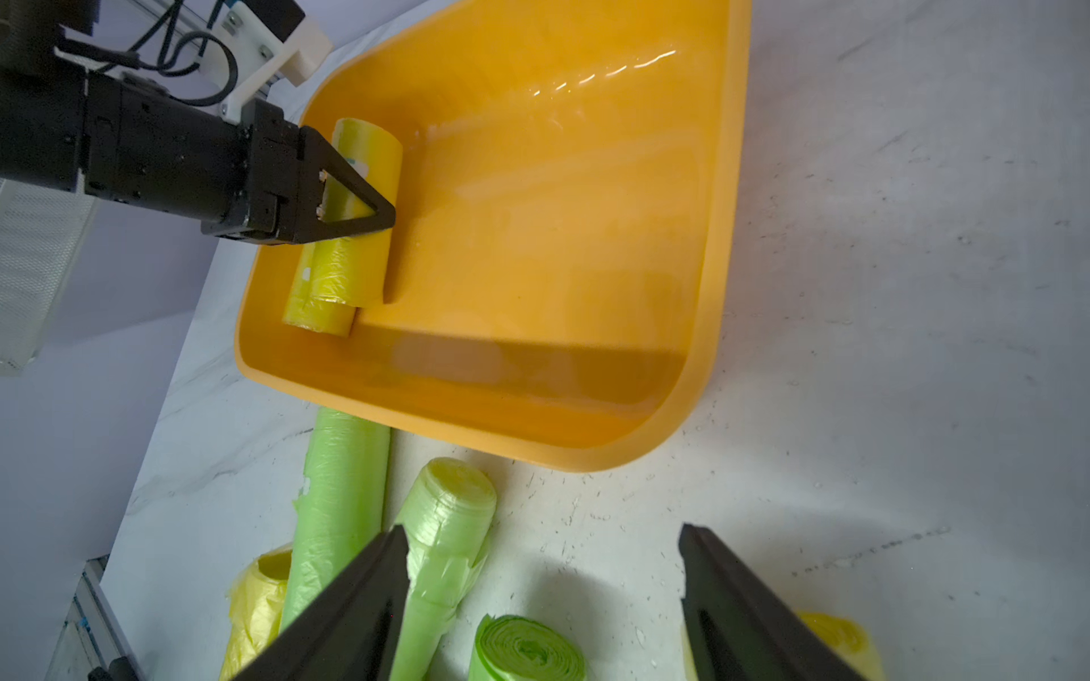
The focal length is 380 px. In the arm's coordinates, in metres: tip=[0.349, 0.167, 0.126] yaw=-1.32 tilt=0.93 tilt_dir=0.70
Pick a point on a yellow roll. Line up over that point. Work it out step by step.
Yellow roll: pixel (349, 261)
Going straight down, the gripper lands at: (656, 517)
Gap right in the picture ≈ -0.202 m
Gap up in the picture ≈ 0.160 m
Picture right, in the arm's axes = (cos(yaw), sin(yaw)) = (cos(-1.32), sin(-1.32)) = (0.248, -0.969)
Picture up, in the arm's axes = (-sin(yaw), cos(yaw)) = (0.969, 0.248)
Move = gap right * picture right + gap up * picture up = -0.202 * (0.248, -0.969) + 0.160 * (0.969, 0.248) = (0.105, 0.235) m
Target = tip + move = (0.349, 0.167) + (0.105, 0.235) = (0.454, 0.402) m
Distance to move = sqrt(0.105^2 + 0.235^2) = 0.257 m
Lined up to begin with (within 0.02 m)? 0.257 >= 0.02, so no
